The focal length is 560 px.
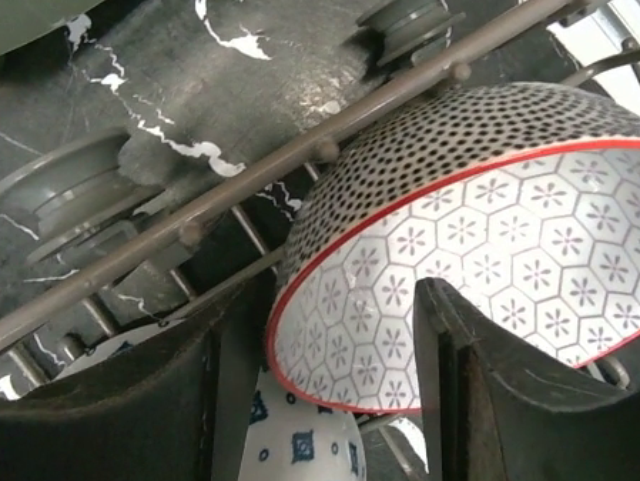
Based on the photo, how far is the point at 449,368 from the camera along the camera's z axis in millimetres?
97

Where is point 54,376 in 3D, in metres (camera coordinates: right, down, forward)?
(-0.090, 0.046, 0.200)

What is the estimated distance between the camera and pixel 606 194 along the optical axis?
157 mm

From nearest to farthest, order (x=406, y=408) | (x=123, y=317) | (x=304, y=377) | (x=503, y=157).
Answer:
(x=503, y=157), (x=304, y=377), (x=406, y=408), (x=123, y=317)

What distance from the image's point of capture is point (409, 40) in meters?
0.160

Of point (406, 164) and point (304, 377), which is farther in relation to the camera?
point (304, 377)

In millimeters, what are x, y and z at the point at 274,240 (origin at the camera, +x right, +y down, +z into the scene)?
(-15, 0, 198)

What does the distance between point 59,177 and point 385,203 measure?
0.200ft

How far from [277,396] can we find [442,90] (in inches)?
3.90

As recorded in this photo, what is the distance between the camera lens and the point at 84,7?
15.6 centimetres

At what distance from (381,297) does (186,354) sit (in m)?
0.099

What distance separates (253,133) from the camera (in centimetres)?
19.2

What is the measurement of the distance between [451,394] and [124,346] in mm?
120

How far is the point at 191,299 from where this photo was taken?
0.198 m

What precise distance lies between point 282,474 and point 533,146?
0.112m

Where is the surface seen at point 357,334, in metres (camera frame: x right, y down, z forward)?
(0.012, 0.029, 0.175)

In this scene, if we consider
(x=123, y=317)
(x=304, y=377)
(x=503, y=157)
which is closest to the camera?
(x=503, y=157)

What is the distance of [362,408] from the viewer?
6.66 inches

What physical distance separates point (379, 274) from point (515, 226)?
0.155ft

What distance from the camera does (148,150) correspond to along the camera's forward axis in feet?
0.625

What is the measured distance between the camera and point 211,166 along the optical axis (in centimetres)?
19.3

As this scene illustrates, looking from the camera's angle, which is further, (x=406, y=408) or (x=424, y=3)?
(x=406, y=408)

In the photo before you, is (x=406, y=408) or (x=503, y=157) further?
(x=406, y=408)
